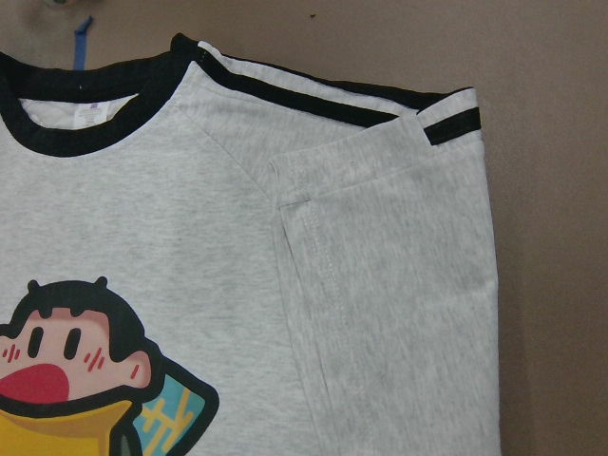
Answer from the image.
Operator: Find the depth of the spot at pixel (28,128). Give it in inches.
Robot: The spot at pixel (28,128) sits about 13.0 inches away.
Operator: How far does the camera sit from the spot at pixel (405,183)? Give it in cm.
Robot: I'd estimate 24.9 centimetres.
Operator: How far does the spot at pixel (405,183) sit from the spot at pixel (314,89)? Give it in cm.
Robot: ~8.7 centimetres
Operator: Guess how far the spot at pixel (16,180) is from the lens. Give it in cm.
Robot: That's 32.2 centimetres.
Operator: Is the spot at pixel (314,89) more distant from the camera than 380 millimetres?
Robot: no
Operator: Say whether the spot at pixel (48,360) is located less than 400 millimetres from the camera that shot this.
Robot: yes
